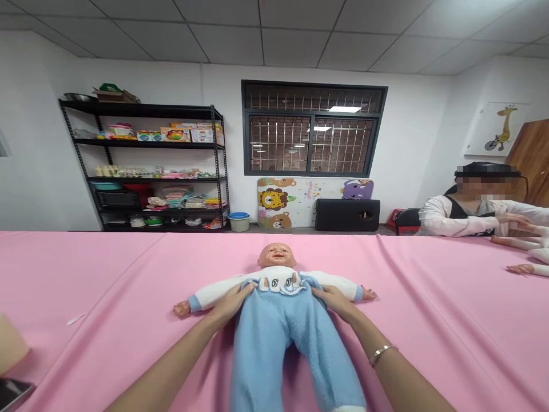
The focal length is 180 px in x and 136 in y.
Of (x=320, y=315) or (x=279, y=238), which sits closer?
(x=320, y=315)

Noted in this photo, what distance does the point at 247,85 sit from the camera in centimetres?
199.6

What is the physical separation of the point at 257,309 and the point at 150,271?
44.3 centimetres

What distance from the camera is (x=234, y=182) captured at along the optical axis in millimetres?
2415

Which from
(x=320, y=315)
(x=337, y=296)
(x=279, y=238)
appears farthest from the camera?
(x=279, y=238)

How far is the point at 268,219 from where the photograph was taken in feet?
8.020

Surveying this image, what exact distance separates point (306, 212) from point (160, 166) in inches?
80.37

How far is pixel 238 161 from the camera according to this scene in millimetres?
2319

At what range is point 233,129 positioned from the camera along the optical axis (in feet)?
7.215

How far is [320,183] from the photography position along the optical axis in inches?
95.11

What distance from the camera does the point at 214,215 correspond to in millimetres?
2386

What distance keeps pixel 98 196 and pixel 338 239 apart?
3.082m

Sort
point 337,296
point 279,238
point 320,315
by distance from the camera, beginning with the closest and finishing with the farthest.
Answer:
point 320,315, point 337,296, point 279,238

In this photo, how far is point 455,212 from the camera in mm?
1029

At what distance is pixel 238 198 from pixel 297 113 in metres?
1.630

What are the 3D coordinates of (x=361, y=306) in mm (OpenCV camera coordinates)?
(220, 336, 450)

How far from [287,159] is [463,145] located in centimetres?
219.8

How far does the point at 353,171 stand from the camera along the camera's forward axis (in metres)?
2.633

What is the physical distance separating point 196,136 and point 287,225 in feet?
5.733

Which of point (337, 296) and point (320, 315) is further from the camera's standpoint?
point (337, 296)

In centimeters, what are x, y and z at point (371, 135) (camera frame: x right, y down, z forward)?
(127.5, -122.9, 234.3)

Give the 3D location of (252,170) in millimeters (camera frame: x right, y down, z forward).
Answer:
(-276, -593, 2334)
